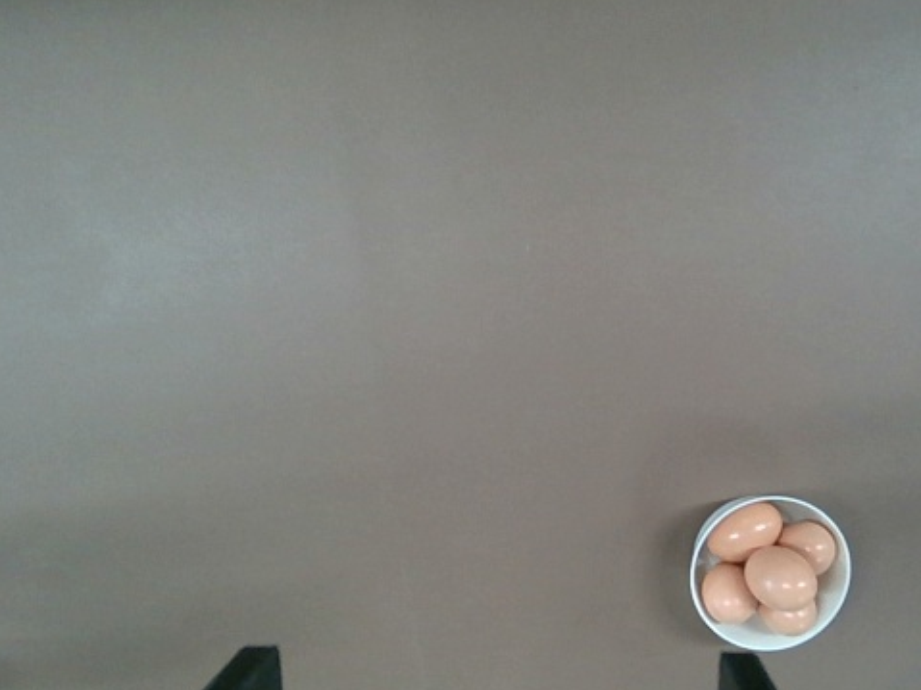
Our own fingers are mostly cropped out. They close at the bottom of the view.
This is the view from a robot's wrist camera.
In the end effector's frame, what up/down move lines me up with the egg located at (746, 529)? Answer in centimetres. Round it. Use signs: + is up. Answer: -8
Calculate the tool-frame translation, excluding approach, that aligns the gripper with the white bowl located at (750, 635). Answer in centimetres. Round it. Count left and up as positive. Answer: -16, -16
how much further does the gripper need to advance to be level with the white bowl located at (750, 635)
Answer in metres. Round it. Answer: 0.37
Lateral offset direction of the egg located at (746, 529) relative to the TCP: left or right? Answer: right
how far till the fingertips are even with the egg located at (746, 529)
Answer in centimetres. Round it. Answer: 37
